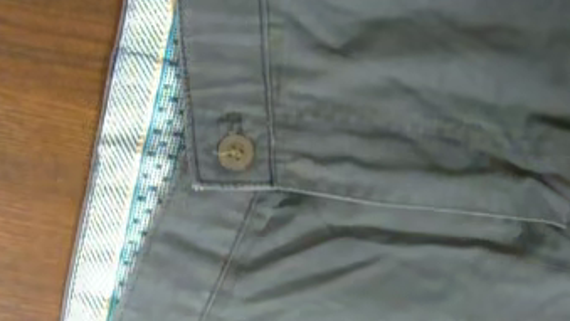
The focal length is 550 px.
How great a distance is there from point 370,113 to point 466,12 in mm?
65

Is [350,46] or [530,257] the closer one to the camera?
[350,46]

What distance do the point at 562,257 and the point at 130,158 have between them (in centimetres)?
22.0

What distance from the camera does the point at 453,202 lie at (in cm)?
26.8

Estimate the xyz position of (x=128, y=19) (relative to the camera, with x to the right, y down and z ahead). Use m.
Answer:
(-0.067, -0.060, 0.232)

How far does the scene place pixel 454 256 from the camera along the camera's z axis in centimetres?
27.1

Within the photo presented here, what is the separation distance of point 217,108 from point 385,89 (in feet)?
0.26

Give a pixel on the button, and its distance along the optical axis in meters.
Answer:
[234, 153], 0.244 meters

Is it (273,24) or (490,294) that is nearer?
(273,24)

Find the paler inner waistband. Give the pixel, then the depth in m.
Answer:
(126, 175), 0.238 m

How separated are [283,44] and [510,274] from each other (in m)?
0.16

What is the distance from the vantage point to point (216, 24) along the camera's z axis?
0.786ft

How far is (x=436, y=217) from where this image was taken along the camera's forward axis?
266 millimetres

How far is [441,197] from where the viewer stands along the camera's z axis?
266mm

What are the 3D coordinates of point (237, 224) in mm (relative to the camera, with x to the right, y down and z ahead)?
(-22, 29, 248)

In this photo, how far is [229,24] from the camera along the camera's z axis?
24.1cm

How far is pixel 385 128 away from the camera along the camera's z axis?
0.843 ft

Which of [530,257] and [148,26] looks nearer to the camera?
[148,26]

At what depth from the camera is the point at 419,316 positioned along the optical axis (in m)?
0.27
